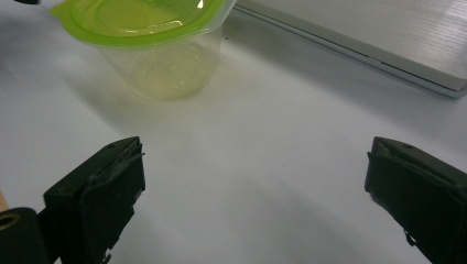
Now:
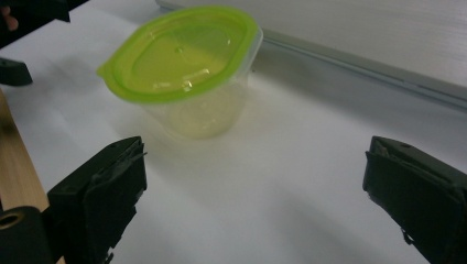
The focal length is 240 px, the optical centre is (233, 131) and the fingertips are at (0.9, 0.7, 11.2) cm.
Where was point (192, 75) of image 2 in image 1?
[161, 24]
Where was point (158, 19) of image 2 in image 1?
out of view
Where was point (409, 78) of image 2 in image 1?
[374, 54]
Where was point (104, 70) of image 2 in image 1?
[60, 10]
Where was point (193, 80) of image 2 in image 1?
[162, 28]
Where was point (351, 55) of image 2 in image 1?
[323, 28]
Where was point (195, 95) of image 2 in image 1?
[163, 42]
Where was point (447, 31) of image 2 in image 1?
[412, 16]
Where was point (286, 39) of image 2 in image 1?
[260, 8]
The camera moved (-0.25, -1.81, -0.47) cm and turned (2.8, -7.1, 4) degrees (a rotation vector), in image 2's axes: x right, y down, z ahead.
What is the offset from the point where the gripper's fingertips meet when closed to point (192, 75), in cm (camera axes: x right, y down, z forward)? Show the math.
Match in image 1: (161, 24)
Lens distortion: small
Corrected for the turn = (161, 24) rotated by (-2.8, 7.1, -4) degrees = (187, 45)
Parallax in y = 45 - 75 = -30 px
Pixels from centre = 45 - 131 = -86 px
Depth = (focal length * move down - pixels from centre * move ahead) / parallax = (240 * (-1.81) - (-86) * (-0.47)) / (-30) = (-434.4 - 40.42) / (-30) = -474.82 / (-30) = 15.8 cm
Right of the camera = (x - centre x) * depth / focal length = (192 - 233) * 15.8 / 240 = -2.7 cm
Down from the camera = (y - centre y) * depth / focal length = (75 - 131) * 15.8 / 240 = -3.7 cm
From the fingertips = (right, down, depth) - fingertips = (-2.7, -3.7, 15.8) - (0.9, 0.7, 11.2) = (-3.6, -4.4, 4.6) cm
Would the fingertips close on that exact spot? no
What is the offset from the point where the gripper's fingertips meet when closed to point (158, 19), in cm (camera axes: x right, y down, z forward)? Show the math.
Match in image 1: out of view, so can't triangulate
Depth by eye ~ 19.4 cm
Right of the camera ~ -6.1 cm
Down from the camera ~ -9.2 cm
From the fingertips = (right, down, depth) - fingertips = (-6.1, -9.2, 19.4) - (0.9, 0.7, 11.2) = (-7.0, -9.9, 8.2) cm
Would the fingertips close on that exact spot? no
